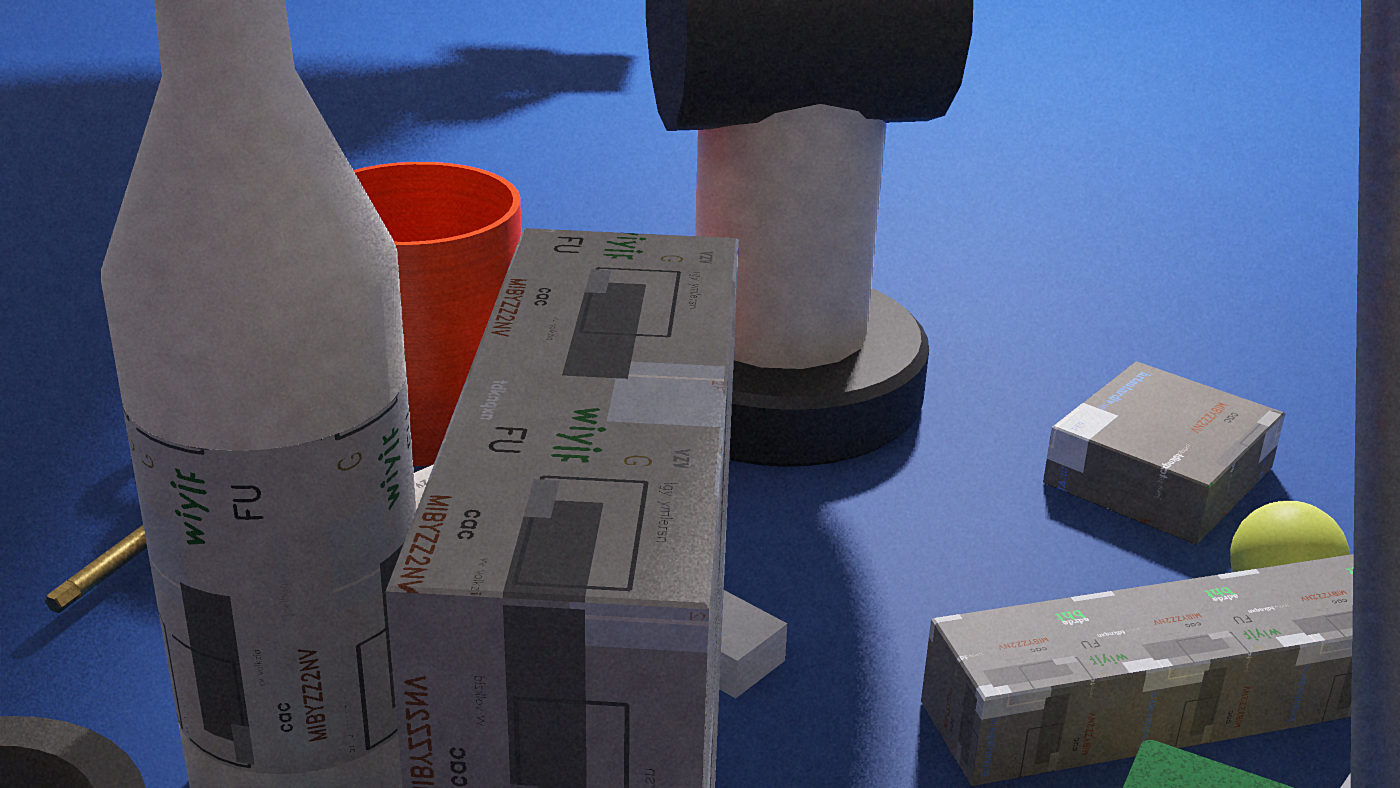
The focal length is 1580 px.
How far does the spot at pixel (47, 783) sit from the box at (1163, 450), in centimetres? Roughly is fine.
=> 44
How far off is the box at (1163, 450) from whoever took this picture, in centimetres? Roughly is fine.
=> 65
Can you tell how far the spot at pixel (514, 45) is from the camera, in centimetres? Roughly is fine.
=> 120
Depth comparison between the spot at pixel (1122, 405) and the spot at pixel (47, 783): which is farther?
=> spot at pixel (1122, 405)
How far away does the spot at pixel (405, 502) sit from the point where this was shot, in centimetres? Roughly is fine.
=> 45
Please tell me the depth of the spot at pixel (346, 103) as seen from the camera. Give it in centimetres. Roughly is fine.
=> 108
